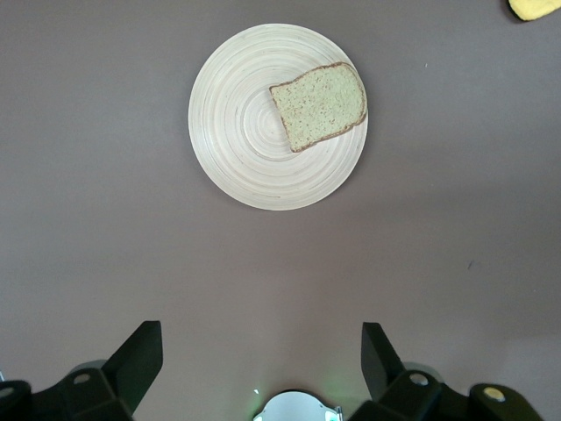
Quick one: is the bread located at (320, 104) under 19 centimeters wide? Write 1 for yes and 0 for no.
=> 1
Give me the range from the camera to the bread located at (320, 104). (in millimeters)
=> 554 millimeters
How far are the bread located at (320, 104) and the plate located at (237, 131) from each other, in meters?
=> 0.152 meters
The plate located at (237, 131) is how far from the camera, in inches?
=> 23.6 inches
